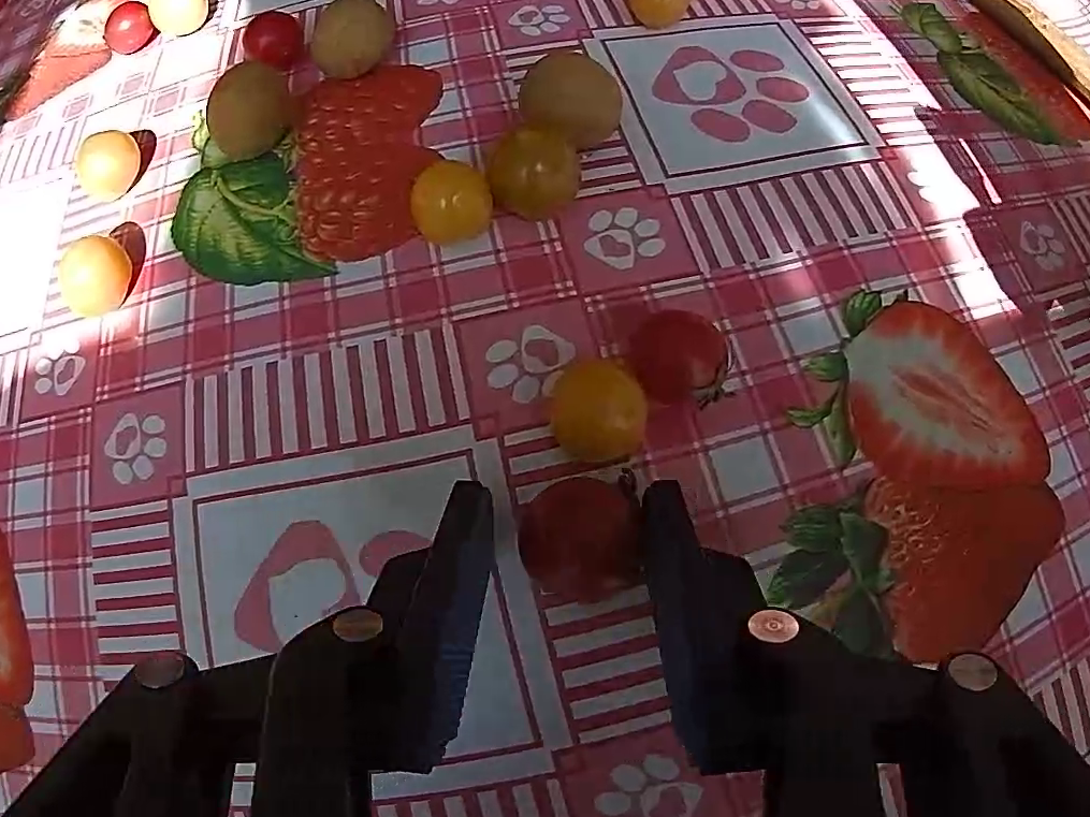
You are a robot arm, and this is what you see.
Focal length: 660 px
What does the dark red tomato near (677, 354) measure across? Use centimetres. Roughly 2.0 centimetres.
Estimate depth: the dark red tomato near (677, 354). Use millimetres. The depth is 128 millimetres.
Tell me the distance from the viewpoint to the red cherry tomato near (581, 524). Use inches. Depth: 4.5 inches.
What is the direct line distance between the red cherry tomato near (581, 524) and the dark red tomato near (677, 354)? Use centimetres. Around 3.8 centimetres, point to point.
